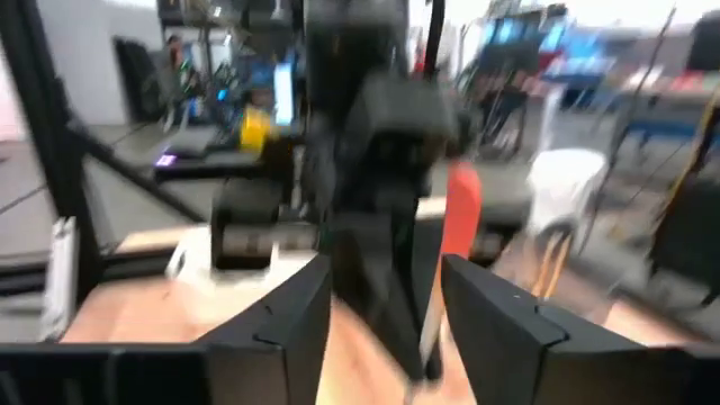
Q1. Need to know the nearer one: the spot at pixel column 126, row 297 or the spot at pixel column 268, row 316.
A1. the spot at pixel column 268, row 316

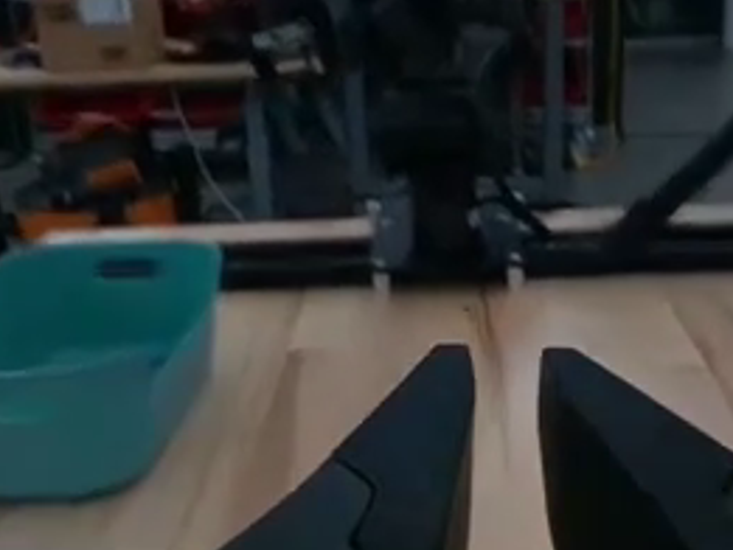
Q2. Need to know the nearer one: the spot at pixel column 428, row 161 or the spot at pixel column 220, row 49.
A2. the spot at pixel column 428, row 161

